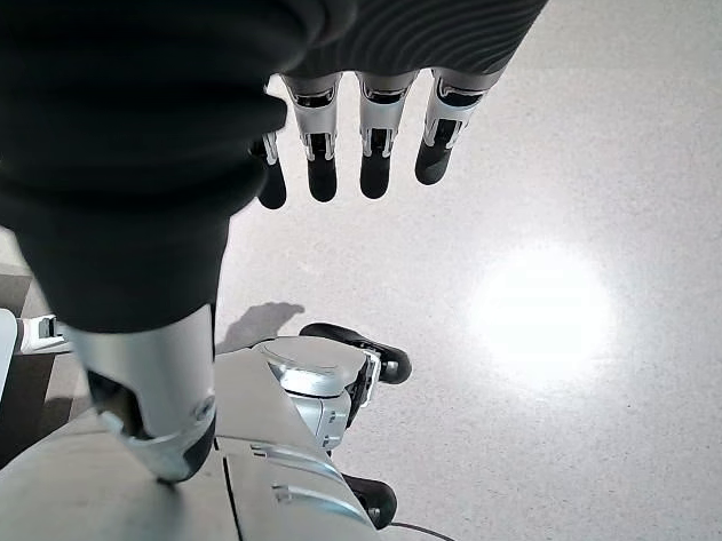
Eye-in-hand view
Prompt: what is distance of the spot at (426, 301) to the camera
Response: Approximately 64.8 centimeters.

Prompt: Between the spot at (676, 70) and the spot at (510, 472), which is nearer the lens?
Response: I'd say the spot at (510, 472).

Prompt: Checking: how far is the spot at (500, 312) from my camera right now?
Response: 62.3 centimeters.

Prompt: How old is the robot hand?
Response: Can't tell from the photo.

Prompt: So how far away from us is the bare floor located at (546, 304) in this picture?
Response: Its depth is about 61.4 centimeters.

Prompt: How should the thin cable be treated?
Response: Avoid rolling over or snagging it.

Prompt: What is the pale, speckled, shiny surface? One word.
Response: Floor

